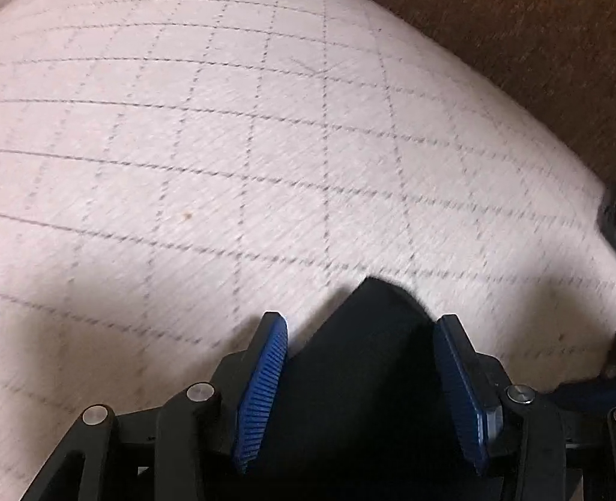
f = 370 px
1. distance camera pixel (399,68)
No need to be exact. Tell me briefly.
The camera is separated from pixel (399,68) by 20 centimeters.
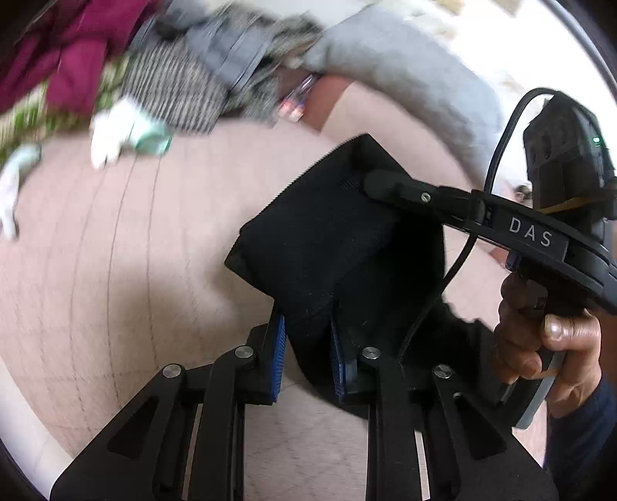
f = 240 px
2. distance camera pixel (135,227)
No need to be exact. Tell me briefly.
The camera is separated from pixel (135,227) by 17 centimeters.
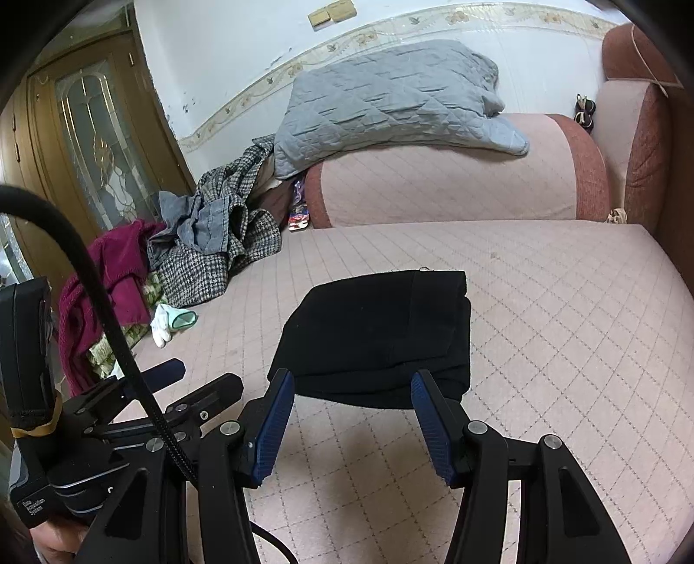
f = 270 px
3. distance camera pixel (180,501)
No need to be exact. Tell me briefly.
The camera is separated from pixel (180,501) by 5 centimeters.
